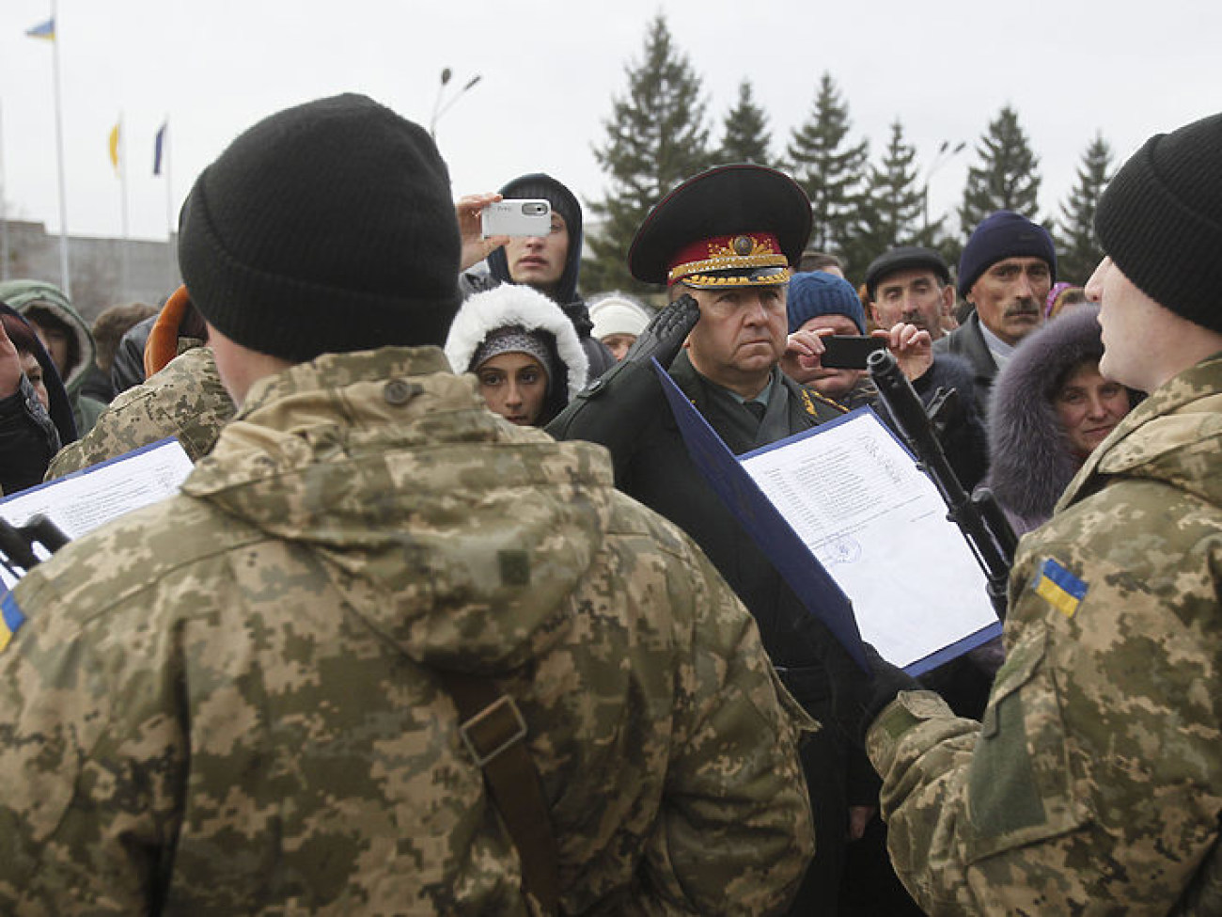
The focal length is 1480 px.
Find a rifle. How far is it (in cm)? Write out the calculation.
Position in the image: (945, 480)
Edges: (876, 353), (1003, 619)
Size in pixels = sqrt((1003 - 876)**2 + (619 - 353)**2) = 295 px
Real size ~ 31.5 cm
Depth = focal length * real size / size in pixels = 1480 * 31.5 / 295 = 158.0 cm
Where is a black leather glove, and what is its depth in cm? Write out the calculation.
Position in the image: (881, 686)
Edges: (864, 740), (888, 663)
Size in pixels = sqrt((888 - 864)**2 + (740 - 663)**2) = 81 px
Real size ~ 8.2 cm
Depth = focal length * real size / size in pixels = 1480 * 8.2 / 81 = 149.8 cm
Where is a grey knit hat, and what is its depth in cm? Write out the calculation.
Position in the image: (322, 233)
Edges: (179, 253), (452, 216)
Size in pixels = sqrt((452 - 179)**2 + (253 - 216)**2) = 275 px
Real size ~ 21.5 cm
Depth = focal length * real size / size in pixels = 1480 * 21.5 / 275 = 115.7 cm
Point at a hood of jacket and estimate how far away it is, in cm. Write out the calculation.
Position in the image: (416, 501)
Edges: (241, 414), (574, 582)
Size in pixels = sqrt((574 - 241)**2 + (582 - 414)**2) = 373 px
Real size ~ 28.0 cm
Depth = focal length * real size / size in pixels = 1480 * 28.0 / 373 = 111.1 cm
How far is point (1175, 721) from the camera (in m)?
1.186
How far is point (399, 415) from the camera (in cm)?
114.3
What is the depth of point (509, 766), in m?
1.156
